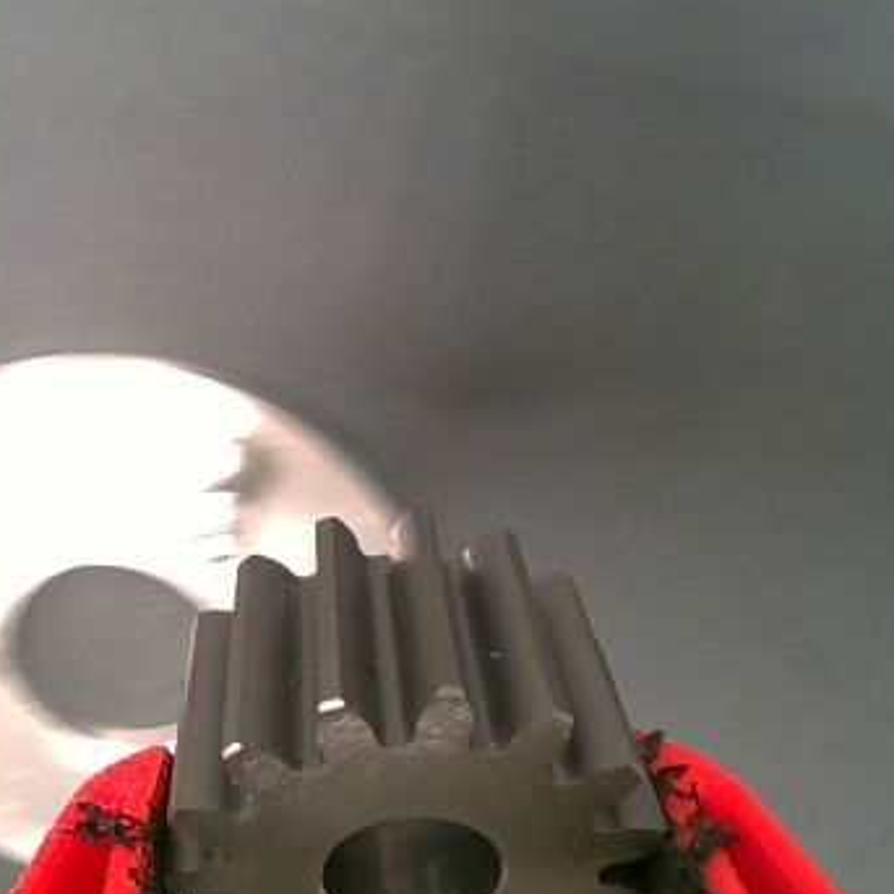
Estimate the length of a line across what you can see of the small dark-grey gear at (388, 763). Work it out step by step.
Real size ≈ 3.6 cm
Edge pixels: (175, 763), (639, 763)
Size in the image = 639 - 175 = 464 px
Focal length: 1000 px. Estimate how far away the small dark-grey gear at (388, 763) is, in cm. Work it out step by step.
Depth = focal length × real size / size in the image = 1000 × 3.6 / 464 = 7.8 cm
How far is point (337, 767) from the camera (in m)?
0.076
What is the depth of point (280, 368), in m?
0.190
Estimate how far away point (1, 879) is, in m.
0.258
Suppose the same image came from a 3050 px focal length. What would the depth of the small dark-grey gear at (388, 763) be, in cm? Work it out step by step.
Depth = focal length × real size / size in the image = 3050 × 3.6 / 464 = 23.7 cm
